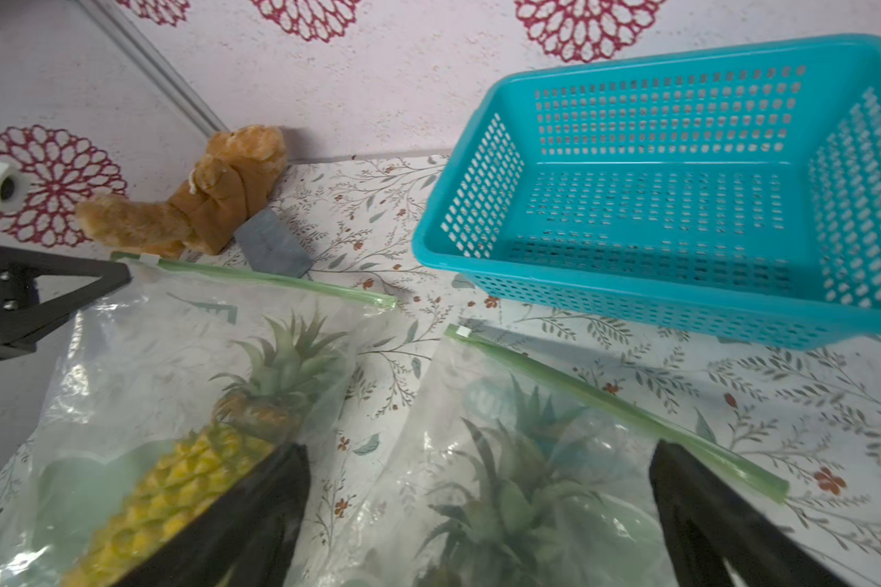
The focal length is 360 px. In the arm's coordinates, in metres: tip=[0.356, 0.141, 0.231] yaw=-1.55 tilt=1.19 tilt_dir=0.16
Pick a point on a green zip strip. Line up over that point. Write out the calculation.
Green zip strip: pixel (772, 487)
Going straight down, the gripper lands at: (582, 545)
Gap right in the image: about 0.105 m
Gap up in the image: about 0.016 m
Image right, in the arm's axes = (cos(yaw), sin(yaw)) = (cos(-1.55), sin(-1.55)) = (0.021, -1.000)
Image up, in the arm's axes = (-sin(yaw), cos(yaw)) = (1.000, 0.021)
Move = gap right * image right + gap up * image up = 0.105 * (0.021, -1.000) + 0.016 * (1.000, 0.021) = (0.018, -0.105) m
Goal = tip + move = (0.356, 0.141) + (0.018, -0.105) = (0.374, 0.036) m
Distance to move = sqrt(0.018^2 + (-0.105)^2) = 0.107 m
Already lined up (within 0.02 m)? 0.107 >= 0.02, so no
